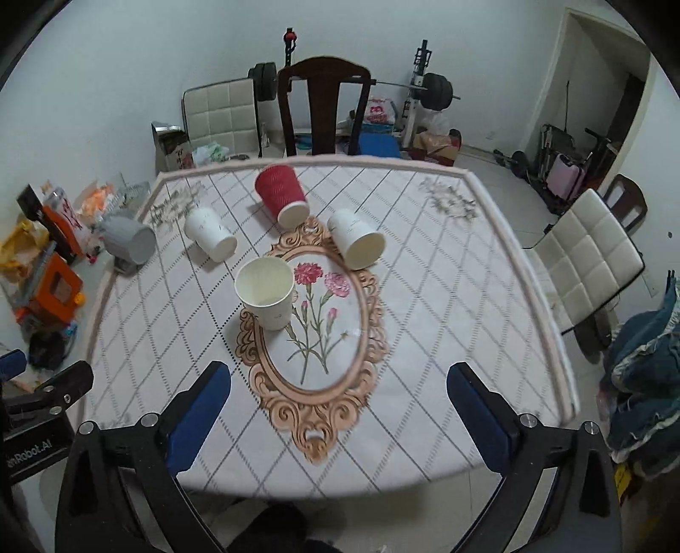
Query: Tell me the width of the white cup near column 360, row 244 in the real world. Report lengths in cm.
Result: Looks like 6.0cm.
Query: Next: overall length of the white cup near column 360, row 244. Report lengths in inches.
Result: I'd say 4.1in.
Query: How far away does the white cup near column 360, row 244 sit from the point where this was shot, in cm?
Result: Roughly 38.8cm from the viewpoint.
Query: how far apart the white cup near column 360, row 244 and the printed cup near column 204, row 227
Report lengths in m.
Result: The distance is about 0.259m.
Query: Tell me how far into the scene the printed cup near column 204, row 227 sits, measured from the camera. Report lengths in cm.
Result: About 38.8cm from the camera.
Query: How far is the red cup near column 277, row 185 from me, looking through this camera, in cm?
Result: Roughly 43.7cm.
